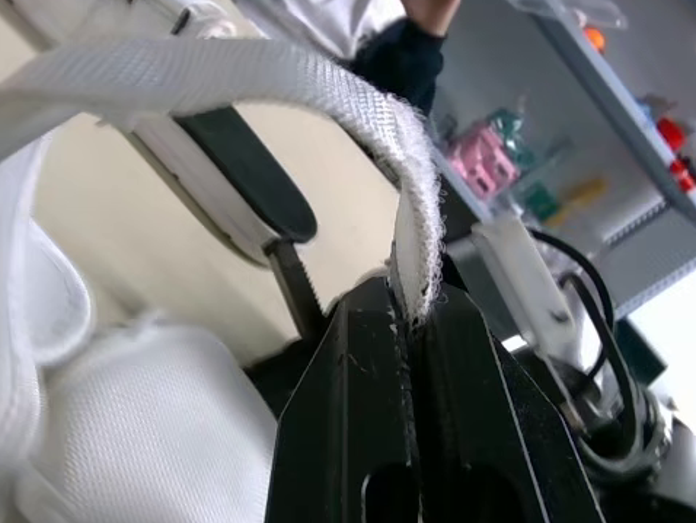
- Where along the depth axis is the spot at pixel 219,229, counting from the camera? (in inches) Tell me briefly.
- Somewhere near 13.4 inches.
- Where along the depth axis is the spot at pixel 133,379, counting from the camera? (in inches) Tell me briefly.
- Somewhere near 6.1 inches.
- Where along the depth axis is the spot at pixel 396,420, counting from the camera? (in inches) Tell me briefly.
- Somewhere near 2.4 inches.
- Where along the depth axis is the spot at pixel 179,477, counting from the camera? (in inches) Tell me briefly.
- Somewhere near 5.6 inches.
- Where along the depth axis is the spot at pixel 128,484, counting from the camera? (in inches) Tell me briefly.
- Somewhere near 5.1 inches.
